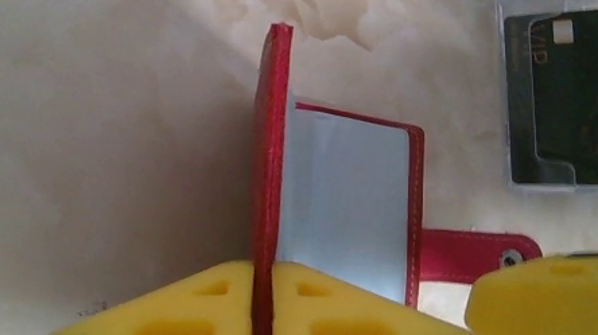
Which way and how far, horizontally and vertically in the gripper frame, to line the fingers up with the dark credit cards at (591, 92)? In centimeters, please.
16 right / 4 down
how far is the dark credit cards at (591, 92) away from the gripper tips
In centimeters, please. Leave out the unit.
23
